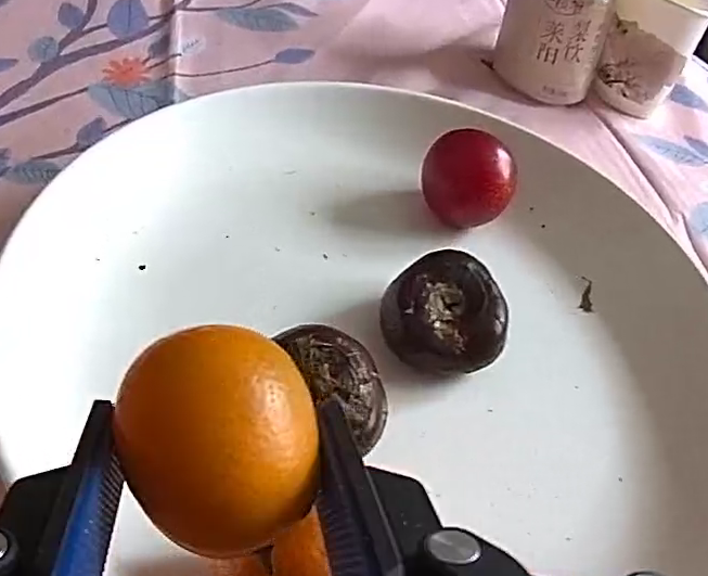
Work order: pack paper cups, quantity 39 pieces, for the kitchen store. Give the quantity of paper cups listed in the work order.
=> 39 pieces
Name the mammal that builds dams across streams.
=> The beaver
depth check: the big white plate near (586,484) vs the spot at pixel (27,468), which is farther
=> The big white plate near (586,484)
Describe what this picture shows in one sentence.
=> A two-jawed gripper holds an orange fruit above a white plate with a red fruit, two dark brown water chestnuts and more orange fruit, on a pink floral tablecloth with two containers behind.
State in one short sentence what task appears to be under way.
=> A gripper is picking up or placing a small orange fruit over a white plate.
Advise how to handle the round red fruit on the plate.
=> Grip it gently so it doesn't bruise or roll.
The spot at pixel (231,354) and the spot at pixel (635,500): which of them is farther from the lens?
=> The spot at pixel (635,500)
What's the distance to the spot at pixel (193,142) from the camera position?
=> About 0.25m
